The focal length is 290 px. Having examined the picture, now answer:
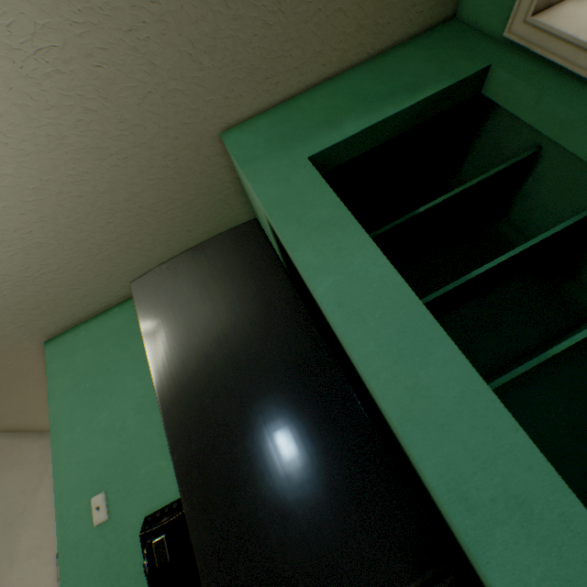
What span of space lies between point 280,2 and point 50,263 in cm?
160

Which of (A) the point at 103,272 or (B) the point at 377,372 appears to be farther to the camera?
(A) the point at 103,272

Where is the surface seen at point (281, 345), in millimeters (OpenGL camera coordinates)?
(-41, -172, -977)

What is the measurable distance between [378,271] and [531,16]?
1.24 m

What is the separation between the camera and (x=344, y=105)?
1324mm

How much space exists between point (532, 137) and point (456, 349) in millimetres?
1264

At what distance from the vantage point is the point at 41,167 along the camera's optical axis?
1.18 metres

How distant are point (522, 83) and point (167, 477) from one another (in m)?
2.40

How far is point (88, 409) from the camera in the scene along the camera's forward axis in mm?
1725

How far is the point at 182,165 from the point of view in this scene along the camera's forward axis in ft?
4.70

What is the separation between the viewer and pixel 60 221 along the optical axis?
1387mm

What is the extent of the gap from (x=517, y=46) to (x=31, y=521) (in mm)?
4613

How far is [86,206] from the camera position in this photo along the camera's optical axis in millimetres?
1388

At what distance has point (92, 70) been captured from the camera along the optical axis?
40.2 inches

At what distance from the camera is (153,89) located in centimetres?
114

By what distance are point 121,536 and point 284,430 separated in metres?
1.25

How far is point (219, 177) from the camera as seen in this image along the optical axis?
62.1 inches

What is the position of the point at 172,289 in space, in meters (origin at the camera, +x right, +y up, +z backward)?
(-0.47, 0.02, -1.15)

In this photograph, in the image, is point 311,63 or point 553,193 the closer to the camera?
point 311,63

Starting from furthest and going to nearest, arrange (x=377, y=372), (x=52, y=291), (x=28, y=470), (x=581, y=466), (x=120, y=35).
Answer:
(x=28, y=470)
(x=52, y=291)
(x=581, y=466)
(x=120, y=35)
(x=377, y=372)

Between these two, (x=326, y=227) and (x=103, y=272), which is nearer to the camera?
(x=326, y=227)

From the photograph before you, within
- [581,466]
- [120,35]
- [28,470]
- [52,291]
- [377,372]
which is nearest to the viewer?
[377,372]

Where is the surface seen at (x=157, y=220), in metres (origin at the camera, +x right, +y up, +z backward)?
(-0.75, 0.40, -1.62)
